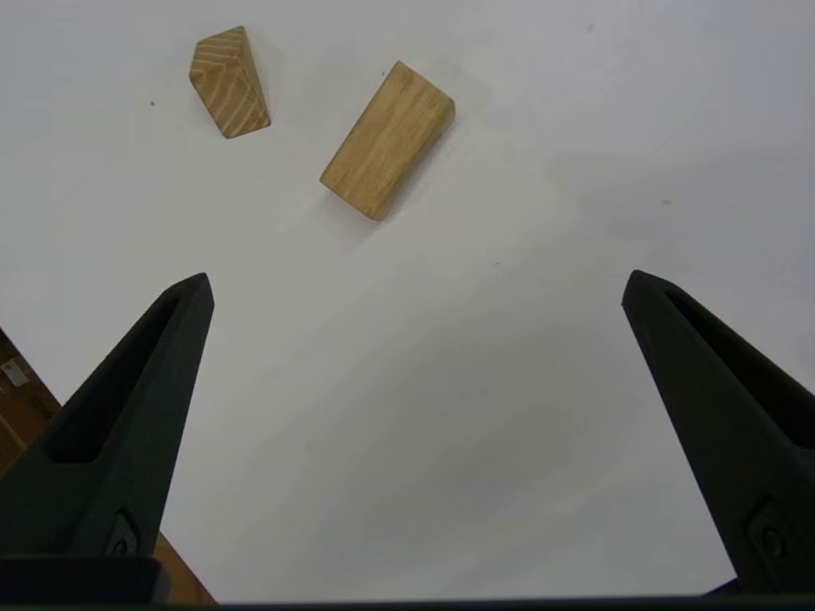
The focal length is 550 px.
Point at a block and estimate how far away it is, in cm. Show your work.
Position in the image: (406, 117)
Opposite edges: (346, 201), (429, 82)
Size in pixels = sqrt((429 - 346)^2 + (201 - 82)^2) = 145 px
Physical size ≈ 5.9 cm
Depth = focal length * physical size / size in pixels = 550 * 5.9 / 145 = 22.4 cm
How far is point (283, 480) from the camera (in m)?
0.291
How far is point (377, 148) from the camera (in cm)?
22.8
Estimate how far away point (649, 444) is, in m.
0.262
